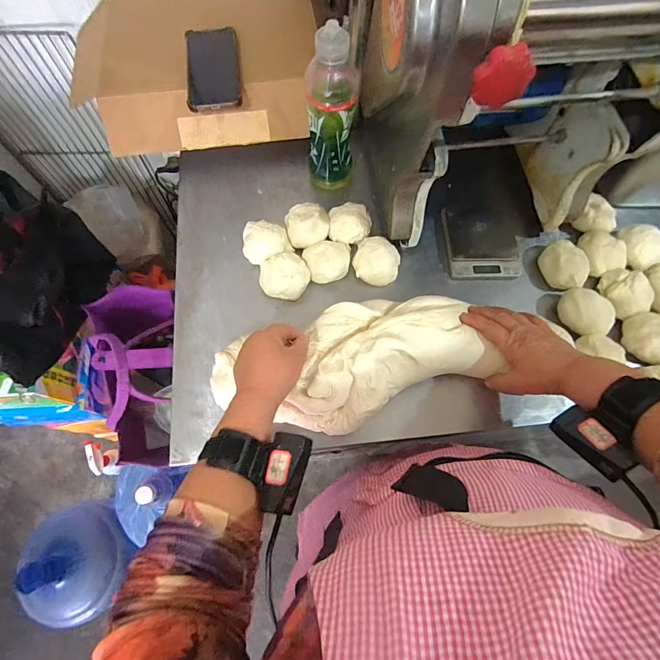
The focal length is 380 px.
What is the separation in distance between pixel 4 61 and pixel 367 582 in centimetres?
111.7

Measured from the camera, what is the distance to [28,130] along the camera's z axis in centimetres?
92.8

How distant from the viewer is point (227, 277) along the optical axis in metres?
0.577

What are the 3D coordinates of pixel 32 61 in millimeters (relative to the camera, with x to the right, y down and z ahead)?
(-606, -547, 783)

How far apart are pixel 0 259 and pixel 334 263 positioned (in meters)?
0.525

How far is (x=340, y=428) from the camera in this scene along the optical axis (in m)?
0.473

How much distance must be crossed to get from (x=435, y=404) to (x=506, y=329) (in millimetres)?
154

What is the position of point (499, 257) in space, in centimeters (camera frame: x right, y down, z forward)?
(25.7, -10.9, 58.2)

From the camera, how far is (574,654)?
0.160m

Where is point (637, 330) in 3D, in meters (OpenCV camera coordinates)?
(0.426, 0.001, 0.533)

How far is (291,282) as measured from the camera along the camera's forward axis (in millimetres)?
539

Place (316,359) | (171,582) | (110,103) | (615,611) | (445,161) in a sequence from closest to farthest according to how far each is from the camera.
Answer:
(615,611) < (171,582) < (445,161) < (316,359) < (110,103)

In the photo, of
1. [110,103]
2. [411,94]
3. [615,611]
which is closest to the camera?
[615,611]

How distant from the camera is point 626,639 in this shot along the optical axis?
164 millimetres

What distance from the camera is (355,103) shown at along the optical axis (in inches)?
20.28

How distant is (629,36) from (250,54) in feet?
1.638

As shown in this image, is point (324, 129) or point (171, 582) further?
point (324, 129)

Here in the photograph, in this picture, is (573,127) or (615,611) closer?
(615,611)

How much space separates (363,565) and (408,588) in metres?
0.028

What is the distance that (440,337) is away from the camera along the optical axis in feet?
1.535

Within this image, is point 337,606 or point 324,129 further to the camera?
point 324,129

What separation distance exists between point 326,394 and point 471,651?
30.8cm

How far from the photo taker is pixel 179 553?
28.7cm
